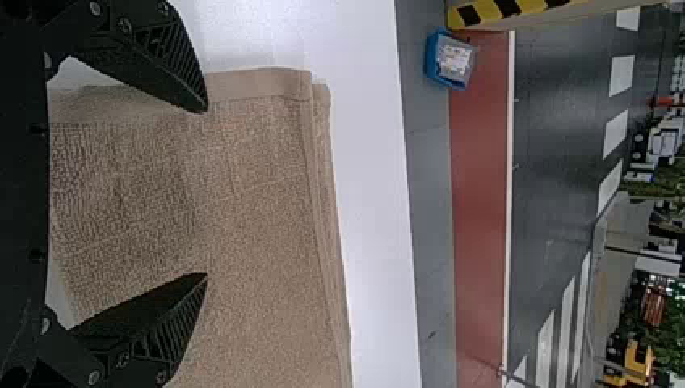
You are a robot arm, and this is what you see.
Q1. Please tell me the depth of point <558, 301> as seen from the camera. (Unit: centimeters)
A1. around 421.9 centimeters

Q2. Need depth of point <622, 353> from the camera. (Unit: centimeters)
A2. around 652.3 centimeters

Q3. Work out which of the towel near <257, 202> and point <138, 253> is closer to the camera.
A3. point <138, 253>

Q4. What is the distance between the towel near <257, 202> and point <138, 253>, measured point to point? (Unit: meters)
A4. around 0.076 meters

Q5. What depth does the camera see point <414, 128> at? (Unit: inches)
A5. around 68.2 inches

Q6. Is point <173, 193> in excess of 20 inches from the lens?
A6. no

